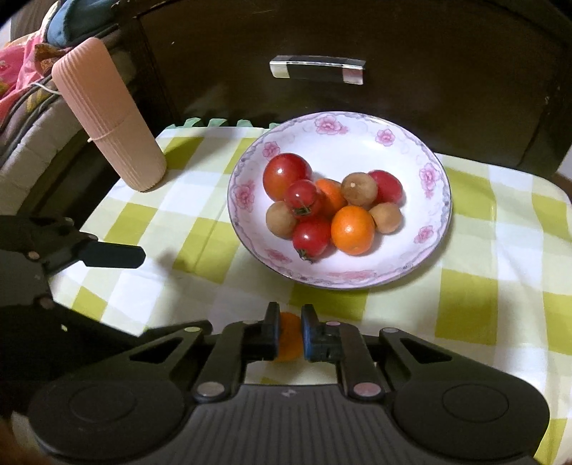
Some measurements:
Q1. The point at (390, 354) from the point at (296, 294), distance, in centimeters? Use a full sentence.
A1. The segment joining the point at (390, 354) and the point at (296, 294) has a length of 13 centimeters.

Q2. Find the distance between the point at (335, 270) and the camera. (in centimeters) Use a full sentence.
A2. The camera is separated from the point at (335, 270) by 19 centimeters.

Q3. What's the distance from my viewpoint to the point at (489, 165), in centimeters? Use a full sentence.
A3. The point at (489, 165) lies at roughly 22 centimeters from the camera.

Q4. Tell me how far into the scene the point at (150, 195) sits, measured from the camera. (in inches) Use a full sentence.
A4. The distance from the camera to the point at (150, 195) is 11 inches.

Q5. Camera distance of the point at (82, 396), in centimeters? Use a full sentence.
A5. The point at (82, 396) lies at roughly 4 centimeters from the camera.

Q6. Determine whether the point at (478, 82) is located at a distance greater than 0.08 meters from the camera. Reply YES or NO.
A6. YES.

